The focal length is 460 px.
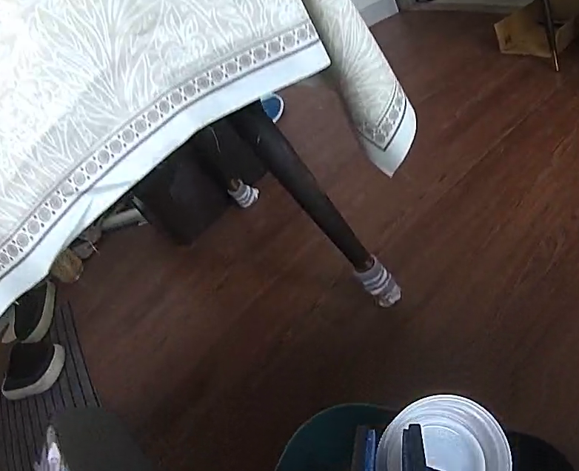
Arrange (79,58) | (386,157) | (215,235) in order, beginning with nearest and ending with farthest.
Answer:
(79,58)
(386,157)
(215,235)

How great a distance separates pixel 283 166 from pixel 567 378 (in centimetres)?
47.6

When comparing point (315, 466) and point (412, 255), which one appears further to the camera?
point (412, 255)

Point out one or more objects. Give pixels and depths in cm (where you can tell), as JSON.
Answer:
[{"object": "pale cloth", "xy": [18, 80]}, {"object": "white plastic cup", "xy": [462, 436], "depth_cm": 11.2}]

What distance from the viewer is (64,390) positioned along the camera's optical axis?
0.98 metres

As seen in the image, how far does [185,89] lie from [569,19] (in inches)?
57.47

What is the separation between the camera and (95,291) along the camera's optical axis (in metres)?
1.23

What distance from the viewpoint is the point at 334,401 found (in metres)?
0.65

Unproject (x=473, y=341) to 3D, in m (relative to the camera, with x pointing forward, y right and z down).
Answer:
(0.620, 0.270, 0.153)

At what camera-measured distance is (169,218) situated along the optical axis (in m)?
1.10

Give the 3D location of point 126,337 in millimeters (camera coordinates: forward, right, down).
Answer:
(1005, -391, 220)

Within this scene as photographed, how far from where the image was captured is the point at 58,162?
347mm

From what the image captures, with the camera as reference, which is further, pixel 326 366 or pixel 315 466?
pixel 326 366

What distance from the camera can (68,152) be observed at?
0.35 m

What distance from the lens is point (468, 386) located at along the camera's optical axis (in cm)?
57.4

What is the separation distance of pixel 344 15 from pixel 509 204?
0.55 m

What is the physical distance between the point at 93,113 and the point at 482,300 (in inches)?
23.69

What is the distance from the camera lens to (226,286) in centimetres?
96.3
